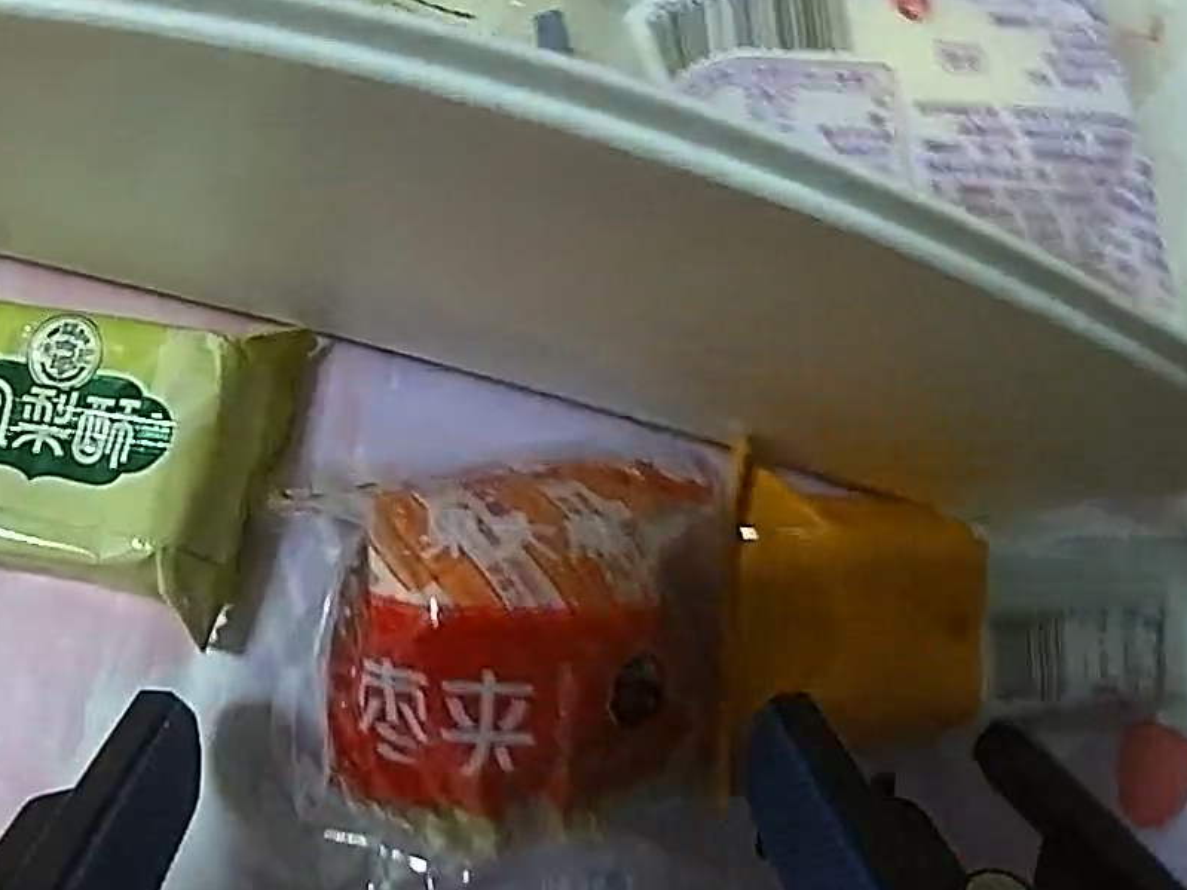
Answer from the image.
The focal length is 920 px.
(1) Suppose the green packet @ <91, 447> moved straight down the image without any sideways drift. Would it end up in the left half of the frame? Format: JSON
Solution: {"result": "yes"}
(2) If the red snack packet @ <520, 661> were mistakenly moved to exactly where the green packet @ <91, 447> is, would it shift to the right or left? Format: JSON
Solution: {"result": "left"}
